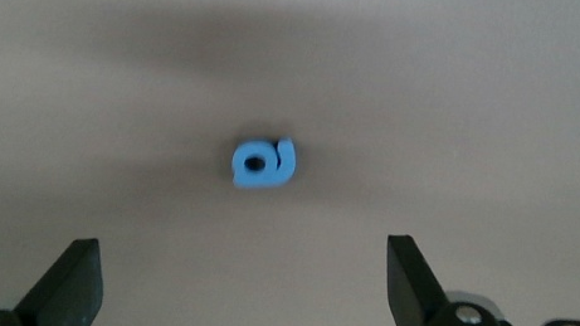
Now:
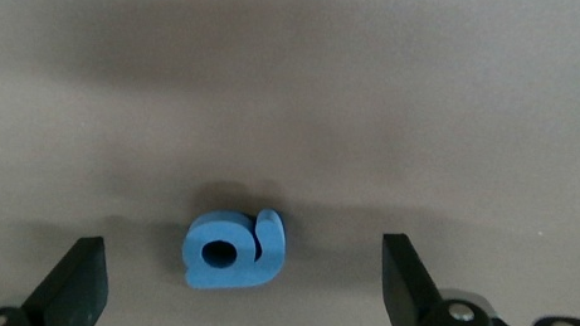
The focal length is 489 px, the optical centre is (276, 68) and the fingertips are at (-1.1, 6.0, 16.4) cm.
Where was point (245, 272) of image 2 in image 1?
[271, 176]
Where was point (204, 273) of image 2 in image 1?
[244, 177]
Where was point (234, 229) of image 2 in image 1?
[264, 149]
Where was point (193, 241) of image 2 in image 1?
[238, 156]
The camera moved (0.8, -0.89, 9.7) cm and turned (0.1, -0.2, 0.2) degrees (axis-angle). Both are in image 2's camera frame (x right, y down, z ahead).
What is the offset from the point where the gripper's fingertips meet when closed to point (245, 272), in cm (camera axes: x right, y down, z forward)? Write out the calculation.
In image 1: (271, 176)
Lens distortion: small
Corrected for the turn = (271, 176) rotated by (-0.1, 0.2, -0.2) degrees = (273, 177)
Shift in y = 177 - 272 = -95 px
Pixels from centre = 177 - 68 = 109 px
Depth = (focal length * move down - pixels from centre * move ahead) / shift = (489 * (-0.89) - 109 * 9.7) / (-95) = (-435.21 - 1057.3) / (-95) = -1492.51 / (-95) = 15.7 cm
Right of the camera = (x - centre x) * depth / focal length = (245 - 276) * 15.7 / 489 = -1.0 cm
Down from the camera = (y - centre y) * depth / focal length = (272 - 68) * 15.7 / 489 = 6.5 cm
Offset = (right, down, depth) - fingertips = (-1.0, 6.5, 15.7) - (-1.1, 6.0, 16.4) = (0.1, 0.5, -0.7) cm
Between the fingers? yes
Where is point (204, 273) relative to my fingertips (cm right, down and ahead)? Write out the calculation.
In image 1: (244, 177)
Lens distortion: small
Corrected for the turn = (244, 177) rotated by (-0.1, 0.2, -0.2) degrees = (246, 178)
Shift in y = 178 - 273 = -95 px
Pixels from centre = 178 - 68 = 110 px
Depth = (focal length * move down - pixels from centre * move ahead) / shift = (489 * (-0.89) - 110 * 9.7) / (-95) = (-435.21 - 1067) / (-95) = -1502.21 / (-95) = 15.8 cm
Right of the camera = (x - centre x) * depth / focal length = (204 - 276) * 15.8 / 489 = -2.3 cm
Down from the camera = (y - centre y) * depth / focal length = (273 - 68) * 15.8 / 489 = 6.6 cm
Offset = (right, down, depth) - fingertips = (-2.3, 6.6, 15.8) - (-1.1, 6.0, 16.4) = (-1.2, 0.6, -0.6) cm
Between the fingers? yes
